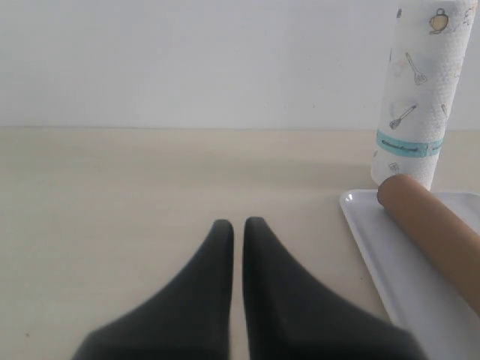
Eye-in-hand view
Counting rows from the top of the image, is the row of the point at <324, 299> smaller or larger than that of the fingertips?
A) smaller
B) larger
B
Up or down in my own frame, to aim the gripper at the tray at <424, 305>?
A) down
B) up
A
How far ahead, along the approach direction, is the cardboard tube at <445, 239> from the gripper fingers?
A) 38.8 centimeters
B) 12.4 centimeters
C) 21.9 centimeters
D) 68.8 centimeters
C
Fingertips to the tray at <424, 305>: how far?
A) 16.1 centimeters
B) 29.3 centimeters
B
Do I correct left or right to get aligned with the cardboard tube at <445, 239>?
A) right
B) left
A
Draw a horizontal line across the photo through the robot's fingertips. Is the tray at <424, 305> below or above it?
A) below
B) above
A
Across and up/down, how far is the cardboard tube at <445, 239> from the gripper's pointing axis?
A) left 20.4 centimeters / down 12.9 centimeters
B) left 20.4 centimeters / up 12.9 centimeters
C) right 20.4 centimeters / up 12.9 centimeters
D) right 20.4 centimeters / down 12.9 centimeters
D
